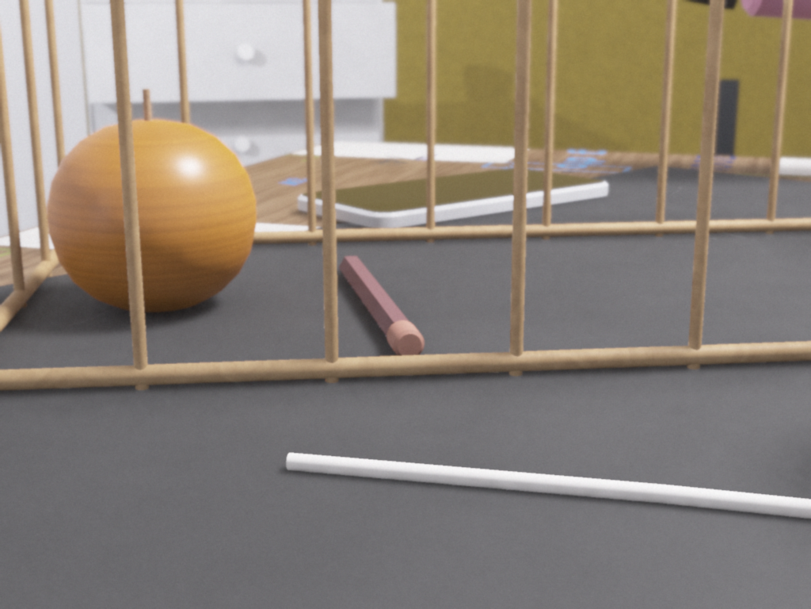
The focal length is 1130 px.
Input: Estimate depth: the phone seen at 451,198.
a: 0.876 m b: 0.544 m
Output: b
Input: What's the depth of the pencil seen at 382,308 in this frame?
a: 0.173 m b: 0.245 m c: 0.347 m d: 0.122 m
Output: c
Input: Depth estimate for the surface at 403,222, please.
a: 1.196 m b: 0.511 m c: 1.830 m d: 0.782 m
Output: b
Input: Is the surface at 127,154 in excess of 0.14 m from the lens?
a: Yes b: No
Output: a
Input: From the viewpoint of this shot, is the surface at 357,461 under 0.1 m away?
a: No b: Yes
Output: a
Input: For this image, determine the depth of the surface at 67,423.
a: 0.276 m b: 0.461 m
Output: a
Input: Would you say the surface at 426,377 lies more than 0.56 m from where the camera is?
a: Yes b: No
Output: b
